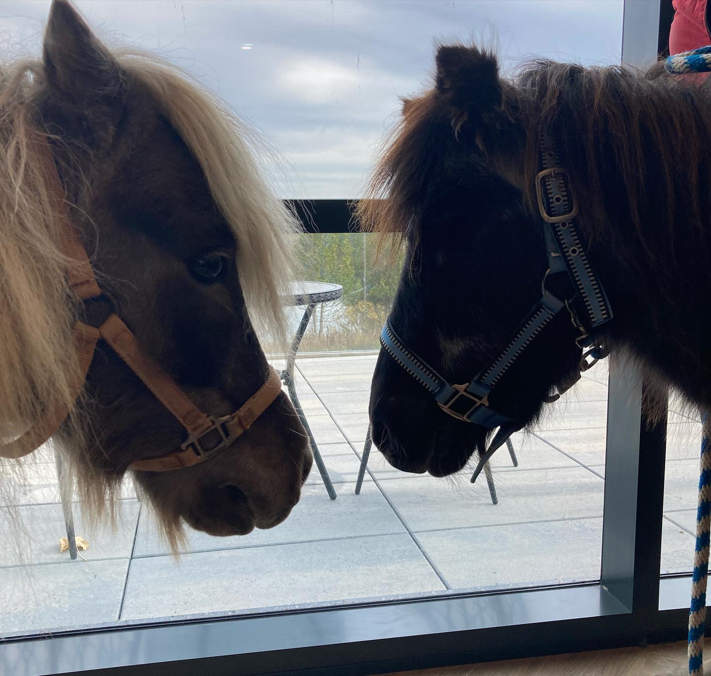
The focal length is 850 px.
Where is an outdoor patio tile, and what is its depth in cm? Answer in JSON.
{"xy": [279, 577], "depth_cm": 163.9}
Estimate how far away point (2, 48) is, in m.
1.02
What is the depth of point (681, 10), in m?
1.17
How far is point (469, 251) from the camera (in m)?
1.09
